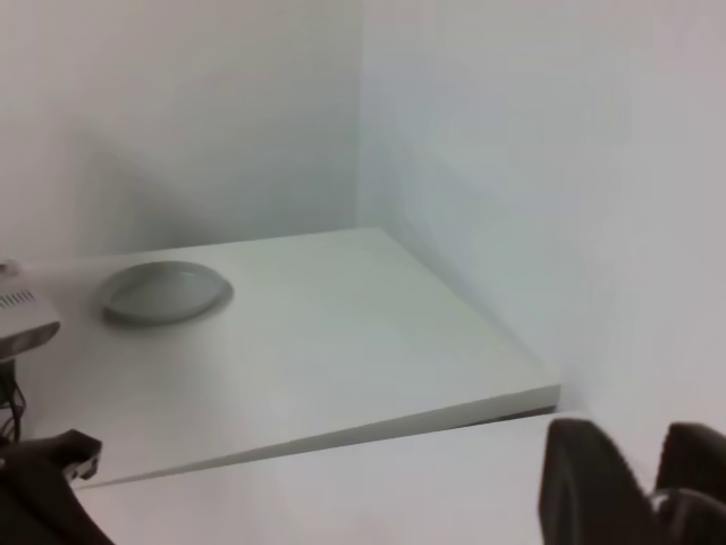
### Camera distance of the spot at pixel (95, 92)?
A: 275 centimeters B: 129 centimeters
B

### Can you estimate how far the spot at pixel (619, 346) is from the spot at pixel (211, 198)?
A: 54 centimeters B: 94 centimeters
B

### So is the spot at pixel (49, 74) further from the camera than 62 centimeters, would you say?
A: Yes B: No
A

